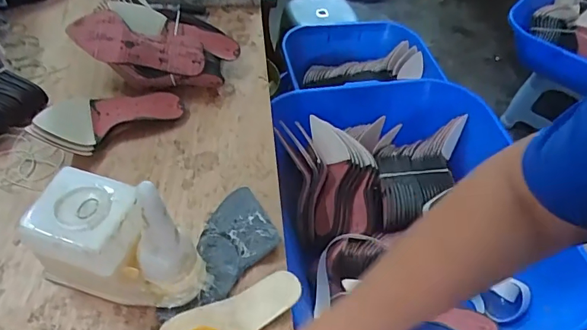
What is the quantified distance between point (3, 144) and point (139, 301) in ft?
1.234

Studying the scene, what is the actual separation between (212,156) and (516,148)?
0.511 meters

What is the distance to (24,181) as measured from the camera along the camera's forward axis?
726mm

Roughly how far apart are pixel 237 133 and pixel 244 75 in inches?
5.90

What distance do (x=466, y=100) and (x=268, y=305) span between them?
27.25 inches

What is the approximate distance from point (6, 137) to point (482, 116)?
0.948 metres

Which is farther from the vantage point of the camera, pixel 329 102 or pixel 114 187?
pixel 329 102

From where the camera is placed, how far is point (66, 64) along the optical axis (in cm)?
87.3

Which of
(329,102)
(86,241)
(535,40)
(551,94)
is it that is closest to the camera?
(86,241)

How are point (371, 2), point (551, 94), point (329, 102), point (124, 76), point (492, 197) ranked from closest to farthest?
point (492, 197) < point (124, 76) < point (329, 102) < point (551, 94) < point (371, 2)

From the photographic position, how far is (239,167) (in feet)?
2.503

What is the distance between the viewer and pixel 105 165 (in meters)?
0.738

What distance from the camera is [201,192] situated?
0.730 meters

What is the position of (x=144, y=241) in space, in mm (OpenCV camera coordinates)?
(-172, 89, 545)

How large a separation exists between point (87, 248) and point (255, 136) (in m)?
0.351

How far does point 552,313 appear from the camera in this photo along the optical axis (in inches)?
31.19

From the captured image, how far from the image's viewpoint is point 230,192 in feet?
2.387

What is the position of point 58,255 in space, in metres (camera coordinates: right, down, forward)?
(-0.277, 0.107, 0.556)

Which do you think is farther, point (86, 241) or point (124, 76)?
point (124, 76)

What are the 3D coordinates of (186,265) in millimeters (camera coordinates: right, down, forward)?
(-132, 123, 579)

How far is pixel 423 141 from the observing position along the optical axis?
1074 mm

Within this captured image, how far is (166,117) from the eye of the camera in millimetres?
799

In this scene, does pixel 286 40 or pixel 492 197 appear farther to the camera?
pixel 286 40
